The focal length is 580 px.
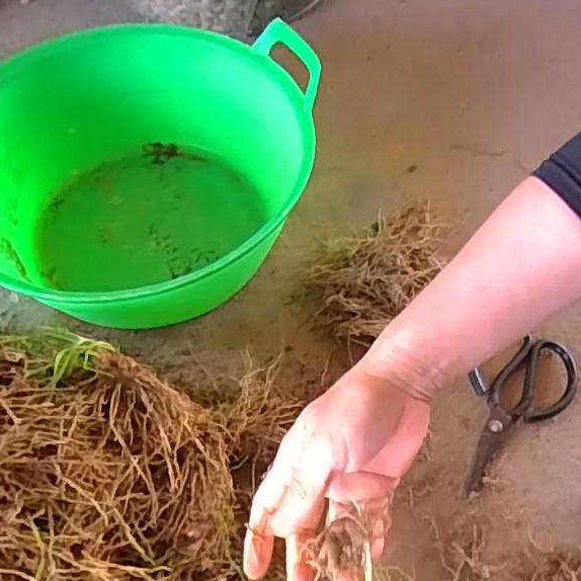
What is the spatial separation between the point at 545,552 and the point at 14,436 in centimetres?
42.2

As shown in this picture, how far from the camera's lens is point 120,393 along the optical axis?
16.94 inches

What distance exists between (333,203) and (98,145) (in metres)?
0.30

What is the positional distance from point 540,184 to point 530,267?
56mm

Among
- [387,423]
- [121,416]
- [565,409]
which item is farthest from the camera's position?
[565,409]

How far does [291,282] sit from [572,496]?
13.60 inches

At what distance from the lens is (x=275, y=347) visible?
1.961 ft

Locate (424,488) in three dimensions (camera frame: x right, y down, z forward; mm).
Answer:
(120, 176, 508)

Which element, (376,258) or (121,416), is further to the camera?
(376,258)

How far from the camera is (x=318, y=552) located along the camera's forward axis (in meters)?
0.33

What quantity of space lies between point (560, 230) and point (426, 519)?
0.929 ft

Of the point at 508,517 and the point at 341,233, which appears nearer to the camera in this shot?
the point at 508,517

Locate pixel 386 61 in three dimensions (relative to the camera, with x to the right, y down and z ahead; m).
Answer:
(0.149, -0.354, 0.892)

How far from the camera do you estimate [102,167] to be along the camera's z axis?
75.0 centimetres

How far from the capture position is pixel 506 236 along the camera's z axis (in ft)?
1.17

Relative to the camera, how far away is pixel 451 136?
0.79 metres

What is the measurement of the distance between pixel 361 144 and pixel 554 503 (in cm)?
49.9

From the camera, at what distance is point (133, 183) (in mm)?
733

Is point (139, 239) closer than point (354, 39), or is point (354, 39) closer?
point (139, 239)

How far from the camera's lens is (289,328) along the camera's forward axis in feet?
2.02

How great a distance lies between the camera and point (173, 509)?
1.360 feet

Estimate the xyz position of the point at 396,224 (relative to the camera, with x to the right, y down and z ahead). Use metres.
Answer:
(0.121, -0.075, 0.654)

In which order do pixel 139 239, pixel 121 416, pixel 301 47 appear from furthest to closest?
1. pixel 139 239
2. pixel 301 47
3. pixel 121 416
